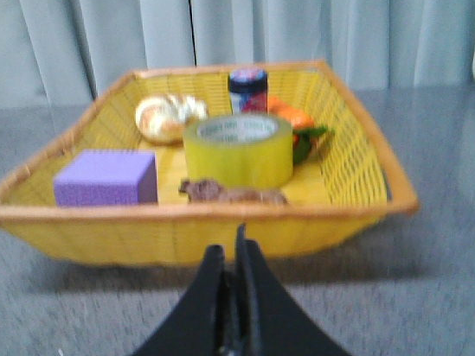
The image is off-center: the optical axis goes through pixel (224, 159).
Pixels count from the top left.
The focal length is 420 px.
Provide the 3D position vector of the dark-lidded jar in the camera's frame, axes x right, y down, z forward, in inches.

(1.0, -3.4, 19.3)

